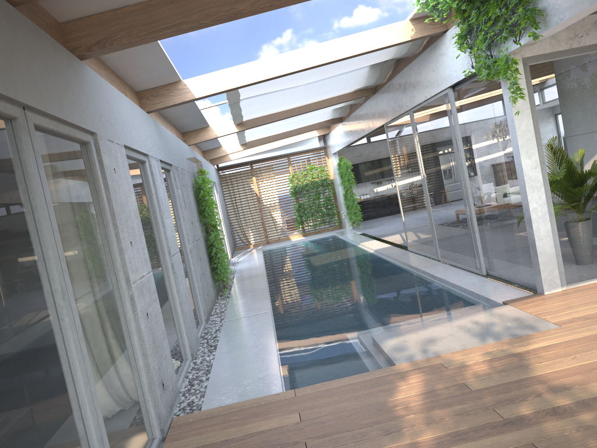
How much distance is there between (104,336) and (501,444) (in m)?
2.59

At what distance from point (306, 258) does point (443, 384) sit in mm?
9639

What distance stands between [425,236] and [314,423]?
6461mm

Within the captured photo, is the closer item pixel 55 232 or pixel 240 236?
pixel 55 232

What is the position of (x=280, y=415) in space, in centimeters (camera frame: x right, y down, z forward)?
(-14, 152, 411)

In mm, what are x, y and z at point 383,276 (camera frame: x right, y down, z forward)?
(1514, 931, 9228)

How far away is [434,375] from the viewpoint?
14.0 ft

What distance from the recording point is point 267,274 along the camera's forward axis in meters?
12.2

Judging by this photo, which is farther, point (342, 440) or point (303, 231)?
point (303, 231)

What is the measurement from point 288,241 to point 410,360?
551 inches

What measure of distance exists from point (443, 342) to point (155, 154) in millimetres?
4040

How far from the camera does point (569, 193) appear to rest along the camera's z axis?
589 cm

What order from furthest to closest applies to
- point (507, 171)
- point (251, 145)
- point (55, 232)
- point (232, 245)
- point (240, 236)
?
point (240, 236) > point (232, 245) > point (251, 145) > point (507, 171) > point (55, 232)

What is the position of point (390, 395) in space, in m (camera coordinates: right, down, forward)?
(0.73, 1.35, 4.06)

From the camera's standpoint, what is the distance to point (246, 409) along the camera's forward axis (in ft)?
14.3

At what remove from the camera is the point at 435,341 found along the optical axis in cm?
509

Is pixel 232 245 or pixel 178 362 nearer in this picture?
pixel 178 362

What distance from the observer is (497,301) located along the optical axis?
607 centimetres

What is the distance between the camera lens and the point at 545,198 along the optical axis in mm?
5810

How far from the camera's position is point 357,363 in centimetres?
517

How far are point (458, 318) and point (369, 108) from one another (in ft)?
23.6

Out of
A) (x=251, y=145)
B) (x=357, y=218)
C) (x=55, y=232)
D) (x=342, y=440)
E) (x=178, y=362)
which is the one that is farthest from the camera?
(x=357, y=218)

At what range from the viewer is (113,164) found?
433 cm
